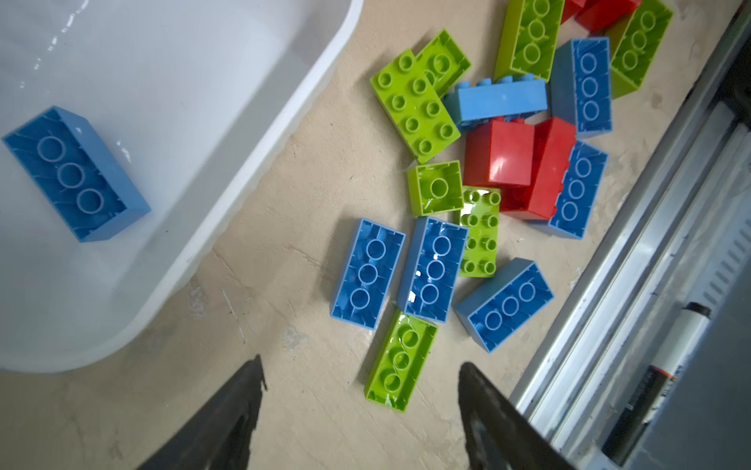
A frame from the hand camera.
sideways offset of the blue lego at <512, 296> from fingertips: right 0.114 m
axial distance tip to the blue lego at <512, 296>: 0.089 m
the small blue brick at <376, 243> forward separation from the jaw tips along the gripper's axis: 0.091 m
